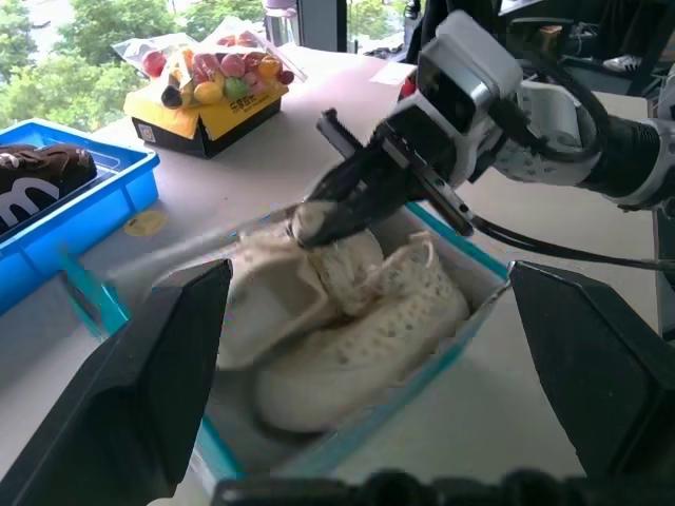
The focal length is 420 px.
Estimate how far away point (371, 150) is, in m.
0.230
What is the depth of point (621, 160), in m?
0.291
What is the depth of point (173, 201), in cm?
49.3
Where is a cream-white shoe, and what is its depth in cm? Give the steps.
Position in the image: (314, 384)
Edges: (267, 420), (446, 275)
Size in pixels = √((446 − 267)² + (420 − 275)²) = 230 px
Physical size ≈ 14.2 cm
Distance = focal length × physical size / size in pixels = 420 × 14.2 / 230 = 25.9 cm
